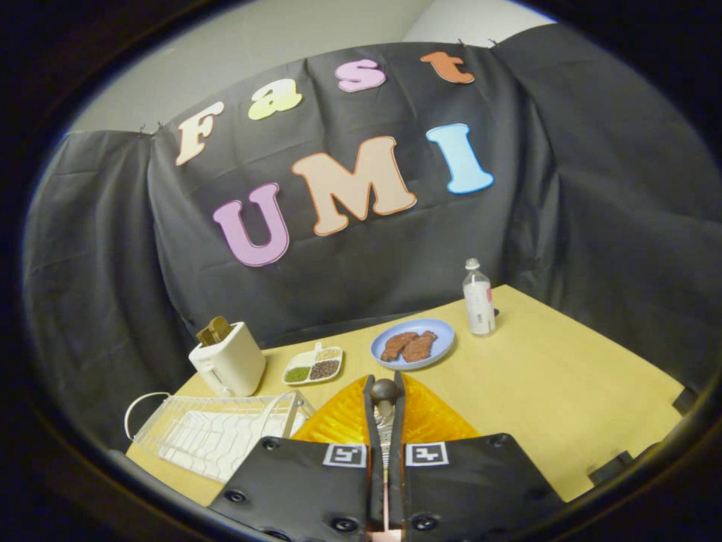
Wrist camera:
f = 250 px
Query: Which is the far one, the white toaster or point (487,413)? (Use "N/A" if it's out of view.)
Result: white toaster
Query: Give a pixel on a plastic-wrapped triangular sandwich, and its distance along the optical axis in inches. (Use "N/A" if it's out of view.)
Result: N/A
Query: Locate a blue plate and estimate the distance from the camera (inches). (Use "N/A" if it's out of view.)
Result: (414,343), 22 in
